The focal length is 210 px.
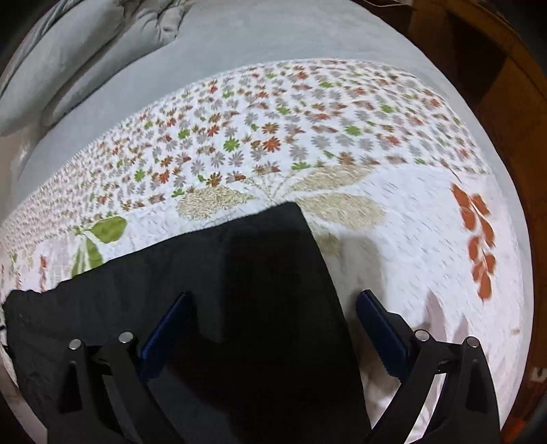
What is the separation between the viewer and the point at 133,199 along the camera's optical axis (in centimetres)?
16.9

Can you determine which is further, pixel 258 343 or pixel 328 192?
pixel 328 192

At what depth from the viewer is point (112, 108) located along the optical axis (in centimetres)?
25.0

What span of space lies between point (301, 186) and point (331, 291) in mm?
73

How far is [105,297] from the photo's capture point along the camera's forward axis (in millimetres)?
141

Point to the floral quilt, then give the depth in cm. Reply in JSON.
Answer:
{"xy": [410, 239], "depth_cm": 12.2}

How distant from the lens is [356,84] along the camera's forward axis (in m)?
0.168

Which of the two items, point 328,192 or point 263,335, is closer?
point 263,335

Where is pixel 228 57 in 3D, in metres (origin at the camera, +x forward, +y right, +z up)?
(0.214, -0.062, 0.247)

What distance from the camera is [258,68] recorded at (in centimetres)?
19.2

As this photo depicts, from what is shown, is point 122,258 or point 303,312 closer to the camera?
point 303,312

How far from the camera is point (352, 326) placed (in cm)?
11.4

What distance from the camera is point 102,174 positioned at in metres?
0.196

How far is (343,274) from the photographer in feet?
0.403

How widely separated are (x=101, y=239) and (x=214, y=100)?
19.1 centimetres

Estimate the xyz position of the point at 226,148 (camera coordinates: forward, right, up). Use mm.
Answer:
(162, -38, 70)

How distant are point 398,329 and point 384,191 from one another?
0.097 metres

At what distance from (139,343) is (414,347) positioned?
4.48 inches
